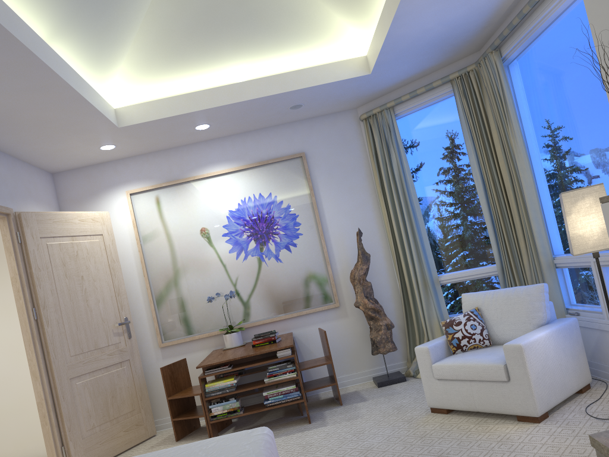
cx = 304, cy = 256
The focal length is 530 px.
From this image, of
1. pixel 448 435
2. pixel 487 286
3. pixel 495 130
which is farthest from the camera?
pixel 487 286

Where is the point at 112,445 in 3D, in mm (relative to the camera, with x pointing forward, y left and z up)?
(4205, 1531, -1510)

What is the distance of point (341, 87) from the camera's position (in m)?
4.28

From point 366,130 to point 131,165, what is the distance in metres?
2.19

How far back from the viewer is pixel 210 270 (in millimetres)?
4828

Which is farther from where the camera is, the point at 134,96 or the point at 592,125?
the point at 134,96

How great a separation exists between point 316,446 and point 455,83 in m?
2.98

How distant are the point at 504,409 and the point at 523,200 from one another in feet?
5.33

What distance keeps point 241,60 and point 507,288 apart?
2579 millimetres

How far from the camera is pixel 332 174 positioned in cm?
491

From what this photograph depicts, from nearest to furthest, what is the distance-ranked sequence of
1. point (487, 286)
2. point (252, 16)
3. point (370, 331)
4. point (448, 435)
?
point (448, 435) → point (252, 16) → point (487, 286) → point (370, 331)

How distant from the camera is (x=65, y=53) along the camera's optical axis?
10.8 ft

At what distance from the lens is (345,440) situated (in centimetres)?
336

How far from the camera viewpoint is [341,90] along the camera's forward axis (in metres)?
4.34

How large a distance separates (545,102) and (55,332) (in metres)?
3.87

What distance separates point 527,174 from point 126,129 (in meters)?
3.02

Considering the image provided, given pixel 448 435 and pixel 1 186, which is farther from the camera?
pixel 1 186

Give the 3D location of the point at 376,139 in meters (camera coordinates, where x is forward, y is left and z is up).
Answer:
(4.76, -0.65, 1.06)

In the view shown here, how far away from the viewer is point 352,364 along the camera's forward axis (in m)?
4.84

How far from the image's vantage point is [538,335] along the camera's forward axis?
9.95 feet

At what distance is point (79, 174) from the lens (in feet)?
15.9

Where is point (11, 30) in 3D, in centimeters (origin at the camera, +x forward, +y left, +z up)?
(248, 138, 107)

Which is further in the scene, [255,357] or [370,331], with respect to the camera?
[370,331]
